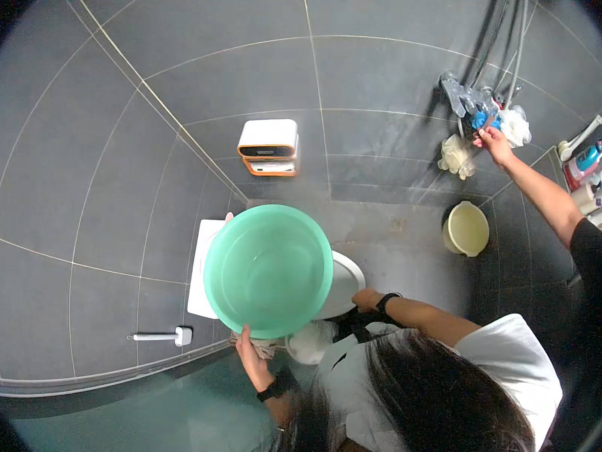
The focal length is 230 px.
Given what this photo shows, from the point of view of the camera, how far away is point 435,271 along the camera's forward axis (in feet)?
4.385

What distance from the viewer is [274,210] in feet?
1.943

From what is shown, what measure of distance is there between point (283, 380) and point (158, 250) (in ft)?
2.215

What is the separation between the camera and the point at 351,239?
1.518 metres

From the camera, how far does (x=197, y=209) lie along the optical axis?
3.474 feet

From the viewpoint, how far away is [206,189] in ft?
3.714

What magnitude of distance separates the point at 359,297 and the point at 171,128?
0.970 meters

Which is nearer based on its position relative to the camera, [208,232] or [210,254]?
[210,254]

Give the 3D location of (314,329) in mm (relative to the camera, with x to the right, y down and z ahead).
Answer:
(70, 539, 1120)

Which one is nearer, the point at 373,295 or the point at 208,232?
the point at 373,295

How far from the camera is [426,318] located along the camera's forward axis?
352 mm

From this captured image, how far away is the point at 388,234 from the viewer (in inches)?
58.68

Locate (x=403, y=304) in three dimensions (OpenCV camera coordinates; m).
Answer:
(0.223, 0.172, 0.451)

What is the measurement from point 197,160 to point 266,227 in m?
0.633

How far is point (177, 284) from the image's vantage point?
894 millimetres

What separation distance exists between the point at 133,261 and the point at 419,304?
0.878 metres

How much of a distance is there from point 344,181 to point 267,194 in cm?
53.0

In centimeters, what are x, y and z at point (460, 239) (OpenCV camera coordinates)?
(100.2, 8.4, 120.8)

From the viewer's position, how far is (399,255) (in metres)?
1.439

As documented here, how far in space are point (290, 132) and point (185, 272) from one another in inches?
29.91
